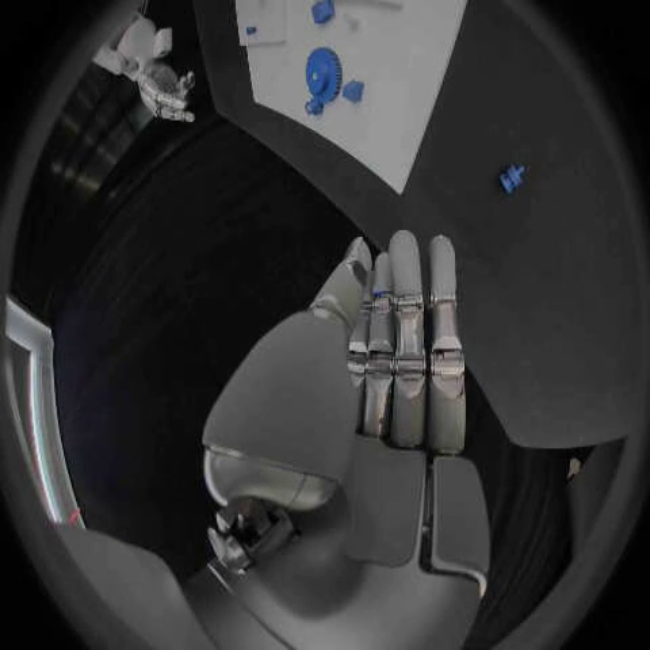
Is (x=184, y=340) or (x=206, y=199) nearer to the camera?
(x=184, y=340)

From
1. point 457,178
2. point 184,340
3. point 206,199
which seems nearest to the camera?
point 457,178

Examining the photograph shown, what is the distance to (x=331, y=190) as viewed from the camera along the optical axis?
0.31m

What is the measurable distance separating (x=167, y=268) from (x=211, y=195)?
1.087 feet

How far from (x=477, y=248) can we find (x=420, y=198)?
8.4 cm

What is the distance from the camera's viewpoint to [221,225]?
61.4 cm

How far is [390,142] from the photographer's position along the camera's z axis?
172 mm

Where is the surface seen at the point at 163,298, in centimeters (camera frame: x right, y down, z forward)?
(-60.5, -7.6, 51.8)

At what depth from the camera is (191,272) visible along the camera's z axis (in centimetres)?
55.0

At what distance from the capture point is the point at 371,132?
17.9cm

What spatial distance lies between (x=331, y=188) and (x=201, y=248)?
0.55 metres

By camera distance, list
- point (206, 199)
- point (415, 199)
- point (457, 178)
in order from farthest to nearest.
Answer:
point (206, 199) > point (415, 199) > point (457, 178)

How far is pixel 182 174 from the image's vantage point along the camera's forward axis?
0.73 meters

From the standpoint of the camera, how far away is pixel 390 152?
0.590ft

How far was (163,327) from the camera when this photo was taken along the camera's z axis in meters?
0.49

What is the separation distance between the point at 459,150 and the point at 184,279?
30.17 inches

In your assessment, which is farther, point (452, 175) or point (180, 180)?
point (180, 180)

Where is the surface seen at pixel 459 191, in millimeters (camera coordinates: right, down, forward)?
(140, -113, 149)

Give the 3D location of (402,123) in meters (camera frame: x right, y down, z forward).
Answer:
(0.080, -0.173, 0.146)

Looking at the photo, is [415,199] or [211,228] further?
[211,228]

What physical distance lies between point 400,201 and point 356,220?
0.10 metres

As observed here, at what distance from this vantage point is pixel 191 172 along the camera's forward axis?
0.73m
